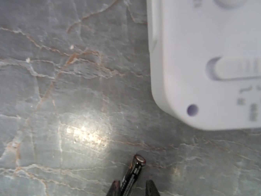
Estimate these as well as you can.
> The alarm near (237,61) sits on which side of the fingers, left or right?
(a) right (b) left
a
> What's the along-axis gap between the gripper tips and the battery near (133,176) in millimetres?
8 mm
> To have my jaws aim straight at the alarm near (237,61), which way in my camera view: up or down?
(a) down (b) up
b
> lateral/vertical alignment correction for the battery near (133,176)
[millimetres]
Right 1 mm, up 3 mm
